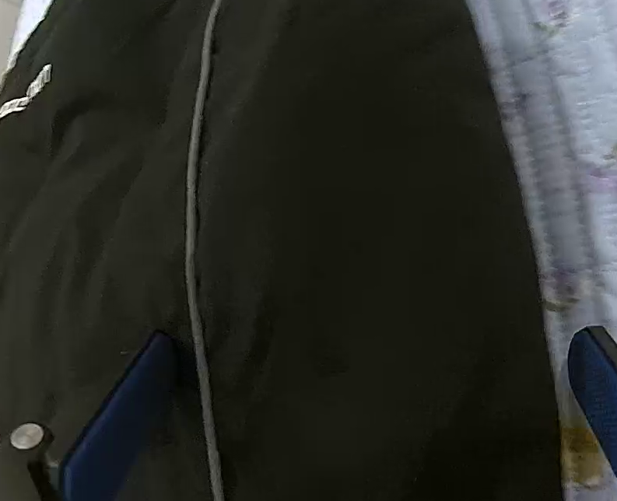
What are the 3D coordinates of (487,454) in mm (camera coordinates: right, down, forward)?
(40, 48, 97)

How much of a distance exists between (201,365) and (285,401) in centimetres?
2.3

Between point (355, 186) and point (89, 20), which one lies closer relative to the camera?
point (355, 186)

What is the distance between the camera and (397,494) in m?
0.099

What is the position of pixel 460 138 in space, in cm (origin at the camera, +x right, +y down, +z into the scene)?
(3.6, -2.6, 10.6)

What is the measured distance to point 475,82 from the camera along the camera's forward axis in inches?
4.26

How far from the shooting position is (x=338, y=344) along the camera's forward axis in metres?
0.105

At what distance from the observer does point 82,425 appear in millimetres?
80

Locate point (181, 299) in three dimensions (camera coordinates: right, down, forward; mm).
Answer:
(-33, 13, 121)

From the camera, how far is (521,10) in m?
0.129

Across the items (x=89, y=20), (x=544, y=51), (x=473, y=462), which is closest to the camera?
(x=473, y=462)

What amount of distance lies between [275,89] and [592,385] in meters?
0.105

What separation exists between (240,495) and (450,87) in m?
0.115

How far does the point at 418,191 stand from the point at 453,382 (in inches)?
1.72

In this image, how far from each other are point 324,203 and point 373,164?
0.014 m

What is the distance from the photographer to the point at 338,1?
111mm

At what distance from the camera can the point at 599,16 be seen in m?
0.110

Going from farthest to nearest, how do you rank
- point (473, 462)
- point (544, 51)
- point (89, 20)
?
1. point (89, 20)
2. point (544, 51)
3. point (473, 462)

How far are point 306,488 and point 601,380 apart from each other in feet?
0.238

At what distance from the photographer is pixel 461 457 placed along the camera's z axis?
98 mm

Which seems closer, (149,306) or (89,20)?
(149,306)

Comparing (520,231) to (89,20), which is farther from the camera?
(89,20)

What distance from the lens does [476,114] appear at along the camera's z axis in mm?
107
